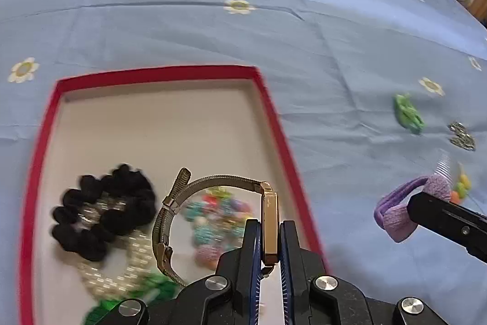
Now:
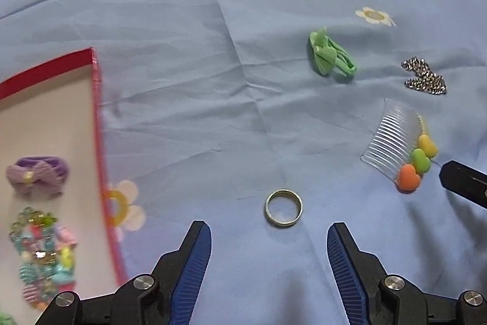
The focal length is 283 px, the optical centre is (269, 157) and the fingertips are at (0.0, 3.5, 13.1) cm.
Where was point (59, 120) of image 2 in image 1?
[219, 116]
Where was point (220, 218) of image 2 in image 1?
[352, 210]
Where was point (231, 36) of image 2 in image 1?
[348, 86]
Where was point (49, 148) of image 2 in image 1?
[212, 137]
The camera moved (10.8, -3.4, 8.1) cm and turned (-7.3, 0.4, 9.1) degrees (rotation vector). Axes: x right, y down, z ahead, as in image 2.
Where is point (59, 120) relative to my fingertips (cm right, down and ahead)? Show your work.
Same point in image 1: (219, 116)
Lens distortion: too large to triangulate
Depth by eye ≈ 17.6 cm
Right of the camera ≈ -16.6 cm
Down from the camera ≈ -3.0 cm
Offset = (right, down, depth) - fingertips = (-16.6, -3.0, 17.6) - (0.0, 3.5, 13.1) = (-16.6, -6.5, 4.5) cm
Is that point where the fingertips would close? no
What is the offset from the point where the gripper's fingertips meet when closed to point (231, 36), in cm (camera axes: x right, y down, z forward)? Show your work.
Same point in image 1: (348, 86)
Lens distortion: small
Without the rotation = (348, 86) rotated by (7.3, -0.4, -9.1) degrees = (334, 34)
Shift in x = 334 - 231 = 103 px
Pixels from centre = 334 - 269 = 65 px
Depth = (focal length * move right - pixels from centre * move ahead) / shift = (283 * 10.8 - 65 * 8.1) / 103 = (3056.4 - 526.5) / 103 = 2529.9 / 103 = 24.6 cm
Right of the camera ≈ -3.5 cm
Down from the camera ≈ -11.3 cm
Offset = (right, down, depth) - fingertips = (-3.5, -11.3, 24.6) - (0.0, 3.5, 13.1) = (-3.5, -14.8, 11.5) cm
Is that point where the fingertips would close? no
